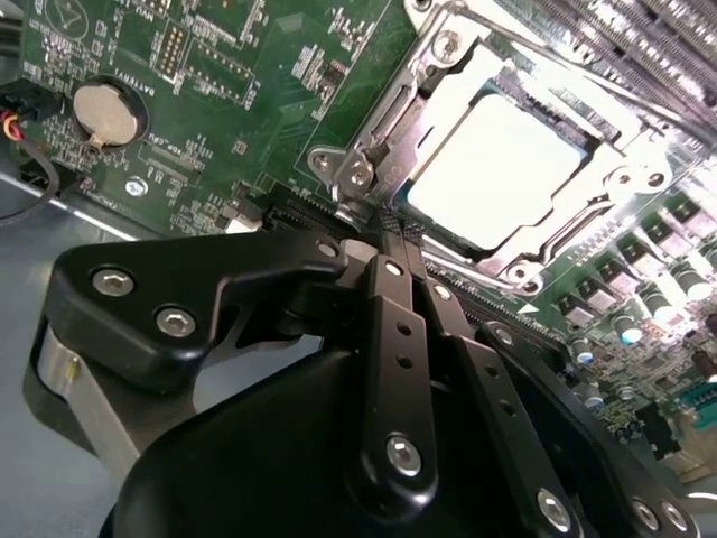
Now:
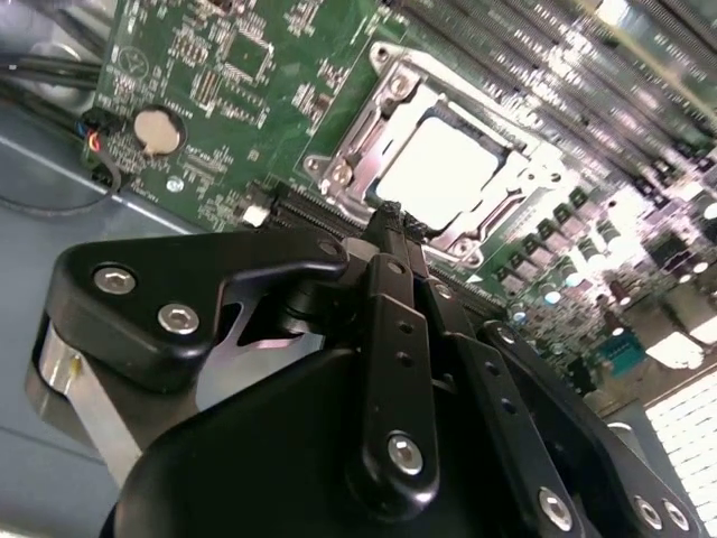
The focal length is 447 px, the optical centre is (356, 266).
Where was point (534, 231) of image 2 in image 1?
[614, 250]
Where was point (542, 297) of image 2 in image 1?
[617, 333]
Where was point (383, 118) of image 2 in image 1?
[421, 95]
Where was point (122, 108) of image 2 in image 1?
[58, 81]
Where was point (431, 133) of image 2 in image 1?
[489, 117]
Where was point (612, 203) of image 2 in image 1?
out of view
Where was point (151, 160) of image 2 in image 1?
[102, 154]
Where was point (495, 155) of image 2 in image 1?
[576, 148]
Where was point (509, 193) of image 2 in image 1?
[590, 201]
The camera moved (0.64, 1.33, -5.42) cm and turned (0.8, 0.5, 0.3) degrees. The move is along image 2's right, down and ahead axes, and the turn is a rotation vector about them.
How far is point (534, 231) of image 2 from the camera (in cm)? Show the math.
Same point in image 1: (614, 250)
Lens distortion: small
Corrected for the turn = (614, 250) rotated by (-0.8, -0.5, -0.3) degrees = (609, 255)
Shift in x = 609 − 534 = 75 px
Pixels from centre = 609 − 356 = 253 px
Depth = (focal length × move right − pixels from centre × move ahead) / shift = (447 × 0.64 − 253 × (-5.42)) / 75 = (286.08 − (-1371.26)) / 75 = 1657.34 / 75 = 22.1 cm
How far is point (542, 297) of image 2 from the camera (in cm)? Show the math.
Same point in image 1: (617, 333)
Lens distortion: small
Corrected for the turn = (617, 333) rotated by (-0.8, -0.5, -0.3) degrees = (613, 338)
Shift in x = 613 − 542 = 71 px
Pixels from centre = 613 − 356 = 257 px
Depth = (focal length × move right − pixels from centre × move ahead) / shift = (447 × 0.64 − 257 × (-5.42)) / 71 = (286.08 − (-1392.94)) / 71 = 1679.02 / 71 = 23.6 cm
